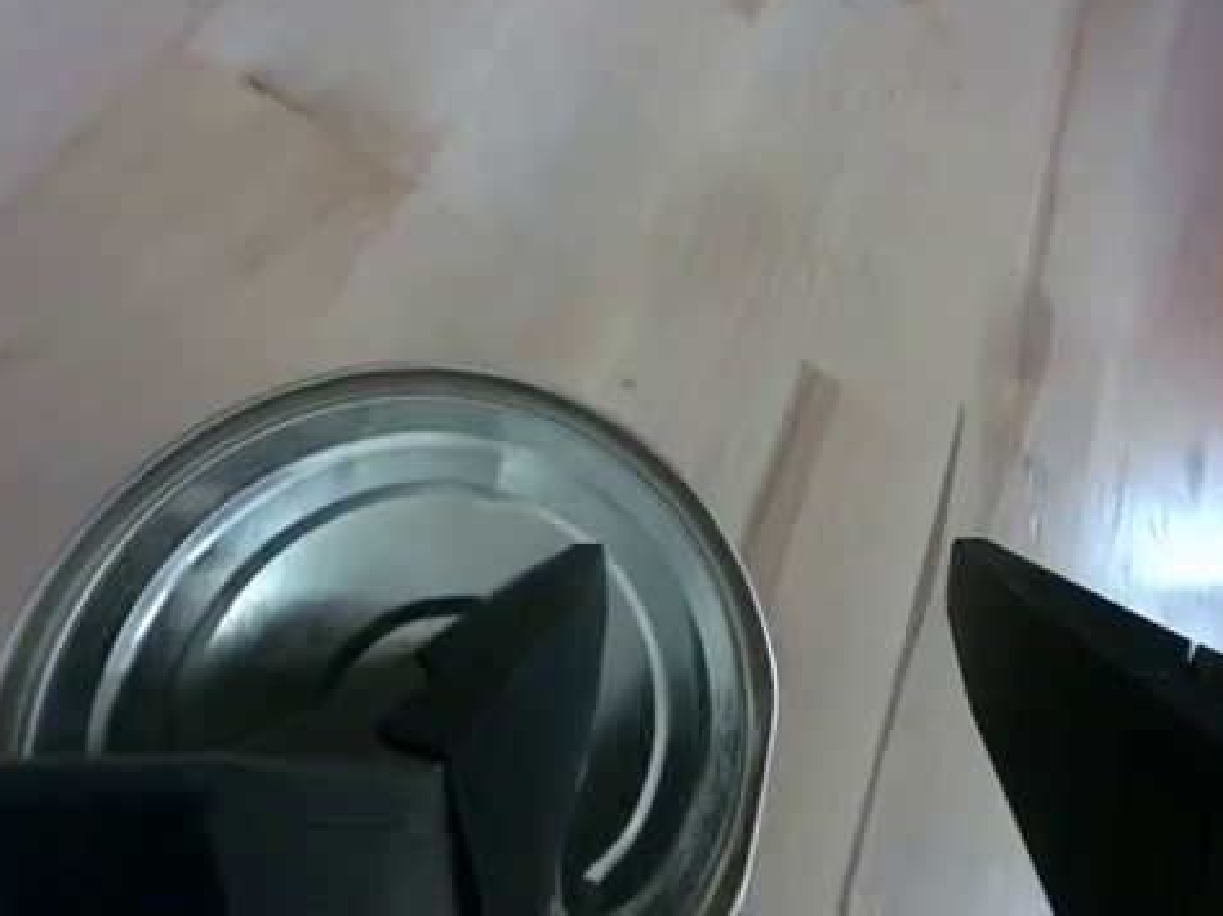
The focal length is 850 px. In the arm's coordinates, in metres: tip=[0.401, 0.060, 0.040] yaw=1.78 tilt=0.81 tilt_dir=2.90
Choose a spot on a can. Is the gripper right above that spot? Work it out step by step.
Can: at (367, 494)
Spot straight below the gripper: (652, 638)
Error right in the image ~ -0.052 m
Error up in the image ~ 0.019 m
Image right, in the arm's axes = (cos(yaw), sin(yaw)) = (cos(1.78), sin(1.78)) = (-0.208, 0.978)
Image up, in the arm's axes = (-sin(yaw), cos(yaw)) = (-0.978, -0.208)
Move = error right * image right + error up * image up = -0.052 * (-0.208, 0.978) + 0.019 * (-0.978, -0.208) = (-0.008, -0.055) m
Goal = tip + move = (0.401, 0.060) + (-0.008, -0.055) = (0.393, 0.005) m
Distance to move = sqrt((-0.008)**2 + (-0.055)**2) = 0.056 m
Lined up (within 0.02 m)? 0.056 >= 0.02, so no
